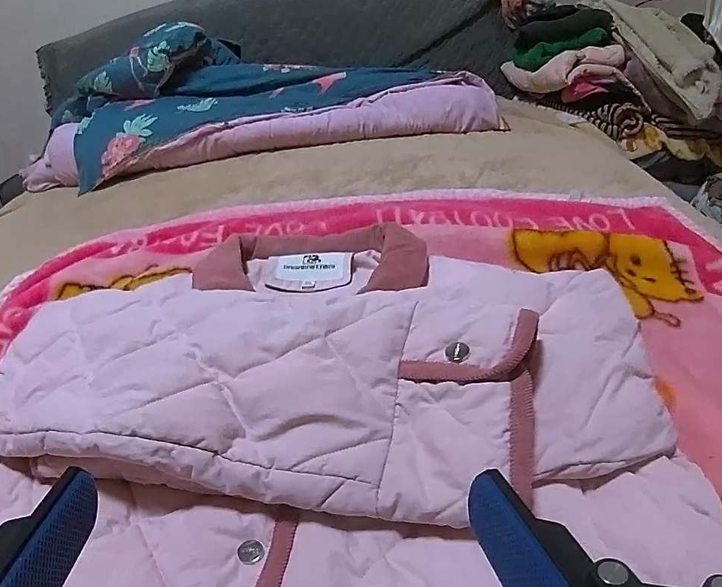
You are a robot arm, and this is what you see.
farther from camera: point 390,49 or the pale pink quilted jacket located at 287,425?

point 390,49

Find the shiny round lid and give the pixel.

There isn't a shiny round lid in this view.

Point to a tan bedspread, then give the depth in mm.

550,154, 944 millimetres

Find the grey headboard. Give the pixel, then the depth in mm.

362,11, 1677 millimetres

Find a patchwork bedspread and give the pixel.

I can't see the patchwork bedspread here.

